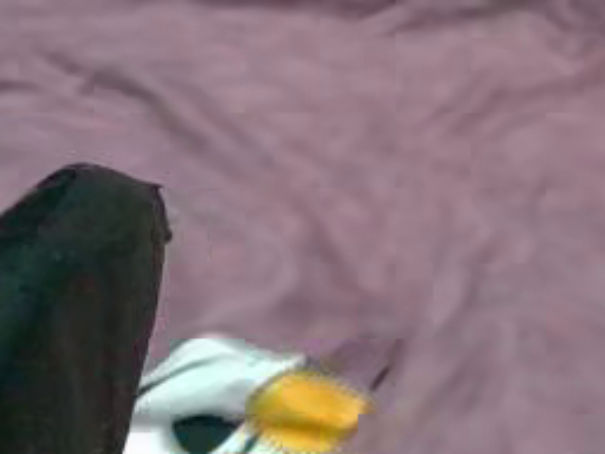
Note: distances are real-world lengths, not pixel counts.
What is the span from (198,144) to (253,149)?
2.1 centimetres

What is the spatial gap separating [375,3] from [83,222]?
0.358 m

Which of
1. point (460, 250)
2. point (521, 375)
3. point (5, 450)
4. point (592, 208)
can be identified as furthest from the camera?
point (592, 208)

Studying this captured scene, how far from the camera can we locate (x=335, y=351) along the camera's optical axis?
305 mm

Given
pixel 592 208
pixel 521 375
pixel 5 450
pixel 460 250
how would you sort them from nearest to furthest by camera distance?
pixel 5 450
pixel 521 375
pixel 460 250
pixel 592 208

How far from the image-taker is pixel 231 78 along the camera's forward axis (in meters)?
0.396

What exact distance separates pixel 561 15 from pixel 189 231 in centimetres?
20.3

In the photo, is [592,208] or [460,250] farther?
[592,208]

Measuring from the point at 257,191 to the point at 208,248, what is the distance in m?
0.032

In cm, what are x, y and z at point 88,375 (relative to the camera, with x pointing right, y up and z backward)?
(-1.8, -1.2, -8.3)

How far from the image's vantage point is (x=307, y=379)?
295 millimetres

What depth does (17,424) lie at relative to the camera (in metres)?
0.069

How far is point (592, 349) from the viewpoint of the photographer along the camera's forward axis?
250 mm

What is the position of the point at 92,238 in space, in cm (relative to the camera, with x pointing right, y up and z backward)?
(-1.8, -0.1, -8.4)

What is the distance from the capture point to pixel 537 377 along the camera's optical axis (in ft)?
0.788

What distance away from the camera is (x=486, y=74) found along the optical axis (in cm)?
40.1

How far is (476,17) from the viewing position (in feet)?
1.385

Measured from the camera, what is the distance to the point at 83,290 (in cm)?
8.1

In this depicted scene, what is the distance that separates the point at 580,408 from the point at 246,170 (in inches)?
6.72

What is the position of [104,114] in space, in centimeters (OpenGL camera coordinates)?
(-7.7, 4.5, -38.2)

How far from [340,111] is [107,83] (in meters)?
0.095

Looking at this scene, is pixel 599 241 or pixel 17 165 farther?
pixel 17 165

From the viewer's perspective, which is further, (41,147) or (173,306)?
(41,147)
